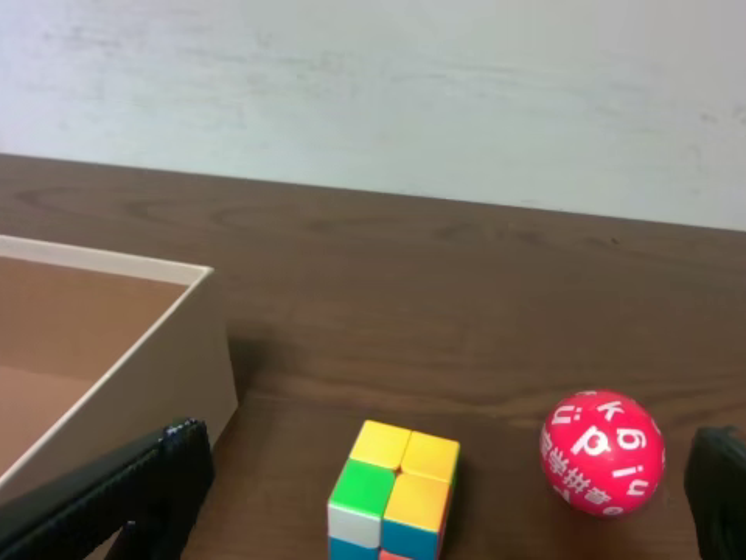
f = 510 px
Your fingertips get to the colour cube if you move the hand 22 mm to the left, 104 mm down and 82 mm forward.
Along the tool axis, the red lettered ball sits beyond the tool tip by 113 mm.
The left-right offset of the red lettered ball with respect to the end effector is 77 mm to the right.
